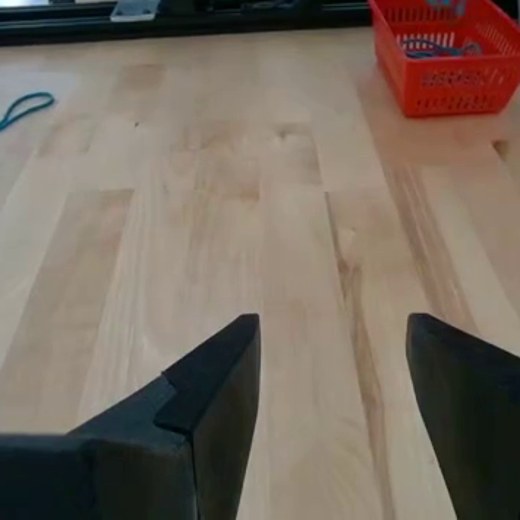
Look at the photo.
Q: How far is the fingertip position from the red basket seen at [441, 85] (m)? Tell me briefly.
A: I'd put it at 0.331 meters.
